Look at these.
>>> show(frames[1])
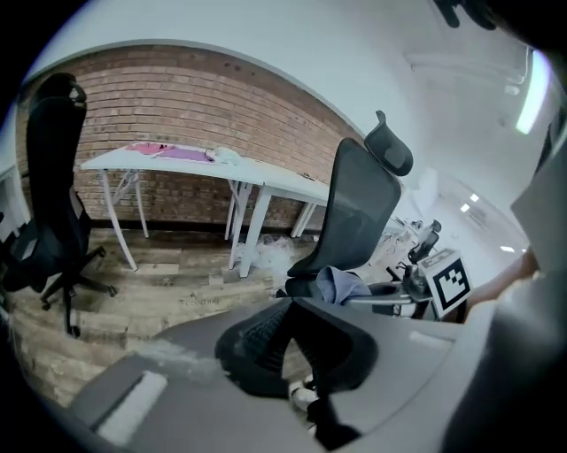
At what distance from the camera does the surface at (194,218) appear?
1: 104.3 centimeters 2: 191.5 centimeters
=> 1
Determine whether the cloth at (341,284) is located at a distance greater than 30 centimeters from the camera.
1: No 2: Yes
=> 1
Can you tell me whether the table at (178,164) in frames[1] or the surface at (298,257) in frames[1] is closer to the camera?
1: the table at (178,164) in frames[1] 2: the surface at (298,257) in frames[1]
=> 1
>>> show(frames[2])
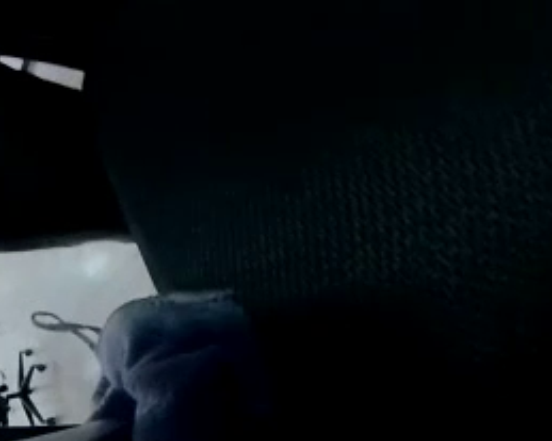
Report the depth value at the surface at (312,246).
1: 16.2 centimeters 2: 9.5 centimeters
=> 2
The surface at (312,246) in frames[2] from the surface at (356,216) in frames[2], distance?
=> 1.5 centimeters
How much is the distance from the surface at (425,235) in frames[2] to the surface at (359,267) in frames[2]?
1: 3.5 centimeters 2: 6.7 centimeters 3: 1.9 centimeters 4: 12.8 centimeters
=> 3
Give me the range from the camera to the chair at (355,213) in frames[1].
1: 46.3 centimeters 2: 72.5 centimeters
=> 1
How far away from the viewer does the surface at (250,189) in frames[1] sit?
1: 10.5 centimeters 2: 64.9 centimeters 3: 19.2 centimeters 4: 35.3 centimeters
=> 2
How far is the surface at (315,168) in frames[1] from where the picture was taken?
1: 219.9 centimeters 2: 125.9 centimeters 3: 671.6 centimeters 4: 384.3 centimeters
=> 2
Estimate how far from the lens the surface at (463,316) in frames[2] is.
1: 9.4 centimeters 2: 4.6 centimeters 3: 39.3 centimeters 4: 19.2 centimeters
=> 1
